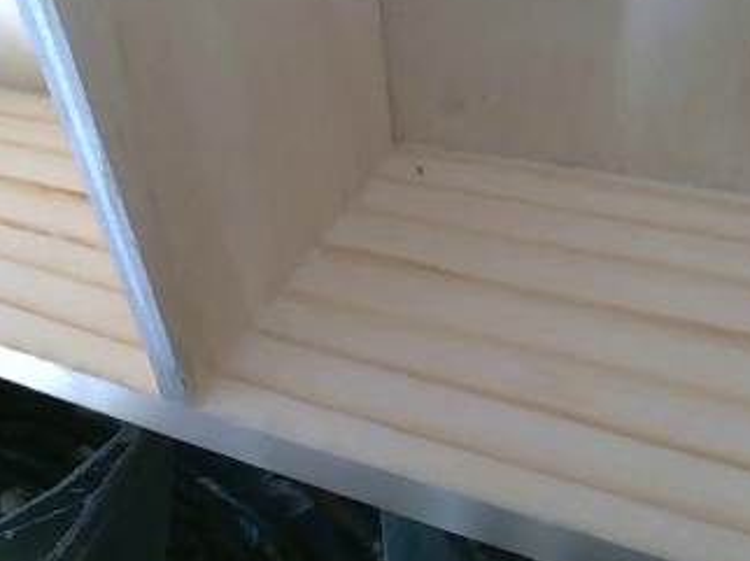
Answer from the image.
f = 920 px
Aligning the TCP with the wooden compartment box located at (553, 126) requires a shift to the right.
